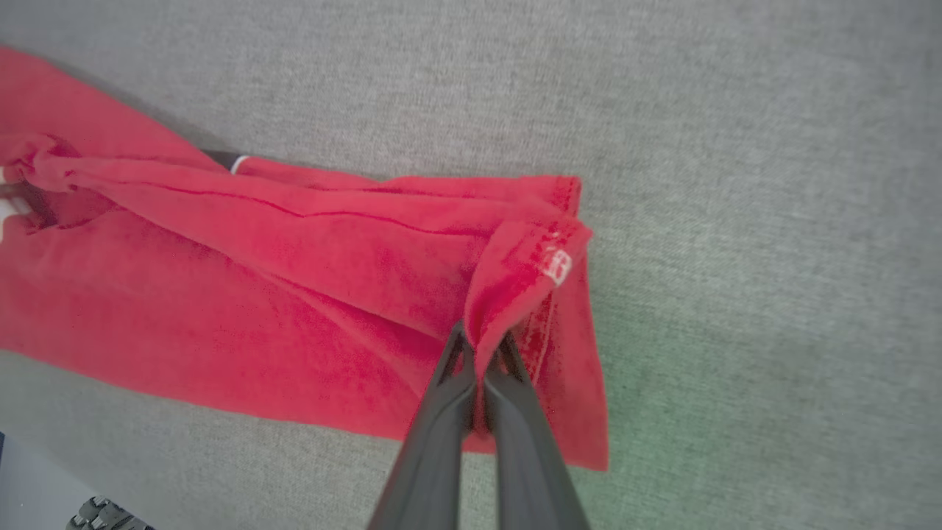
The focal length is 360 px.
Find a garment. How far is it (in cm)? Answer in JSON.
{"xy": [256, 291], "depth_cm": 14.5}
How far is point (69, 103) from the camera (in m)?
0.162
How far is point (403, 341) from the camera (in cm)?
12.9
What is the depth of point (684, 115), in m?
0.117
